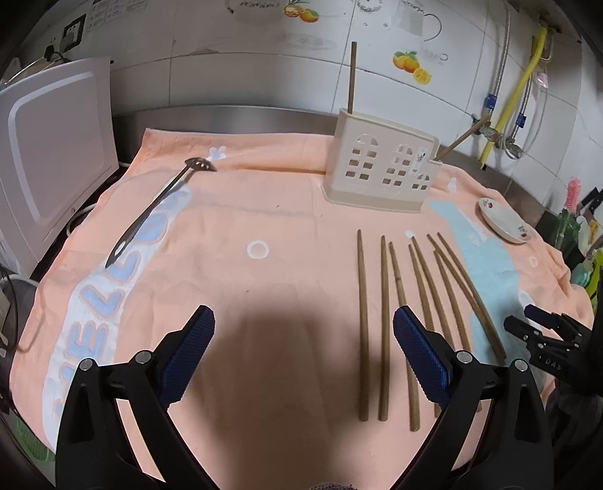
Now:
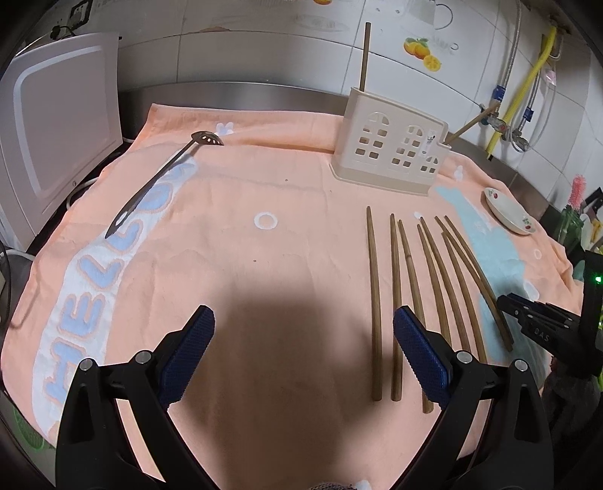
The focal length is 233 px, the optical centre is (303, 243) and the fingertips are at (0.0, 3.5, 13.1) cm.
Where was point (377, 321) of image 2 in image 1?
[365, 346]
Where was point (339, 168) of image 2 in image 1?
[330, 191]
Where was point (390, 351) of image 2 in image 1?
[377, 374]
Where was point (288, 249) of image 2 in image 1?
[278, 278]
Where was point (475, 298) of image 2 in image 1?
[466, 315]
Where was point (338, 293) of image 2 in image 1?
[327, 320]
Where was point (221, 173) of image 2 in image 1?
[214, 202]
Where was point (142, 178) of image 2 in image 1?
[138, 208]
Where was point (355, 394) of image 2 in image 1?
[343, 415]
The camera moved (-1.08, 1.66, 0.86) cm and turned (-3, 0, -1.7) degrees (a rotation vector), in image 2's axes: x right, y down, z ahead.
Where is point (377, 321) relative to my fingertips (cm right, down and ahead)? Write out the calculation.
In image 1: (365, 346)
Lens distortion: small
Corrected for the turn = (365, 346) rotated by (3, 0, 1.7) degrees = (361, 333)
Shift in x = 361 − 377 = -16 px
Pixels from centre = 361 − 303 = 58 px
Depth = (focal length × move right − pixels from centre × move ahead) ÷ shift = (233 × (-1.08) − 58 × 0.86) ÷ (-16) = (-251.64 − 49.88) ÷ (-16) = -301.52 ÷ (-16) = 18.8 cm
Right of the camera ≈ 6.4 cm
Down from the camera ≈ 6.8 cm
Offset = (right, down, depth) − fingertips = (6.4, 6.8, 18.8) − (0.0, 3.5, 13.1) = (6.4, 3.3, 5.7) cm
Between the fingers? no
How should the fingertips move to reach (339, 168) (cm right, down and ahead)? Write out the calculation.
In image 1: (330, 191)
Lens distortion: too large to triangulate
Depth ≈ 34.4 cm
Right of the camera ≈ 5.6 cm
Down from the camera ≈ -11.6 cm
Offset = (right, down, depth) − fingertips = (5.6, -11.6, 34.4) − (0.0, 3.5, 13.1) = (5.6, -15.1, 21.3) cm
Between the fingers? no
